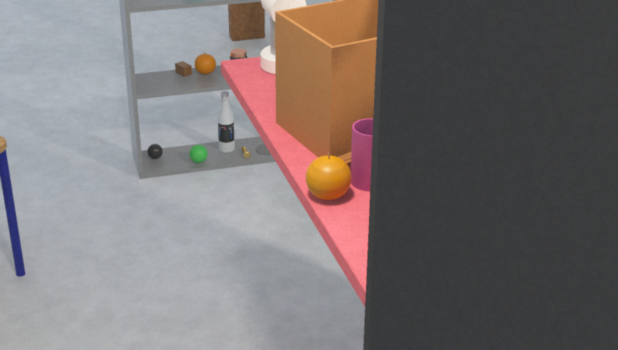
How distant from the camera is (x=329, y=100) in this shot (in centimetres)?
165.4

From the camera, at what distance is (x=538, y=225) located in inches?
53.92

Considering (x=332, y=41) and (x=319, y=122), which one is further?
(x=332, y=41)

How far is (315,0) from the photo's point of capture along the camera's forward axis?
17.440 feet

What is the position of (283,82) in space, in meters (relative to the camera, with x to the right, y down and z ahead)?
(-0.046, -0.169, 1.791)

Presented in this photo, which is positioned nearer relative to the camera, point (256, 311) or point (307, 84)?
point (307, 84)

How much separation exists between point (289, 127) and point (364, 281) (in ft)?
1.588

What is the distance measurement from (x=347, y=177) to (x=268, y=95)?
1.464ft

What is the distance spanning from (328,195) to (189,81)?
2026 millimetres

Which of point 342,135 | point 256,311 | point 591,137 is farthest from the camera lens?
point 256,311

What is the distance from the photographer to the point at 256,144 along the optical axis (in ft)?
12.410

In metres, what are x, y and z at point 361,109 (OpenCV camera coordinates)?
(0.091, -0.113, 1.690)

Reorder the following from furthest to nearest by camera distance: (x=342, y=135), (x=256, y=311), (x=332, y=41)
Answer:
(x=256, y=311) > (x=332, y=41) > (x=342, y=135)

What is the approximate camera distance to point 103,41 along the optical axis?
475.3 cm

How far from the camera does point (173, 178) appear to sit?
3.571m

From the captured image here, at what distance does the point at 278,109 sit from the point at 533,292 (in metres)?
0.635

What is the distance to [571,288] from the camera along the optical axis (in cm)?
144.7

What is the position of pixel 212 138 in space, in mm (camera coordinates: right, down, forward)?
(-378, -144, 3856)

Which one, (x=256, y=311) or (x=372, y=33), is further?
(x=256, y=311)

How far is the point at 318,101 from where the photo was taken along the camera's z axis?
1690mm

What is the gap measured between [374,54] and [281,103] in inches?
9.53

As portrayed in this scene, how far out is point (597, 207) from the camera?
4.552ft

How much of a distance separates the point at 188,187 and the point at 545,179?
2303 millimetres
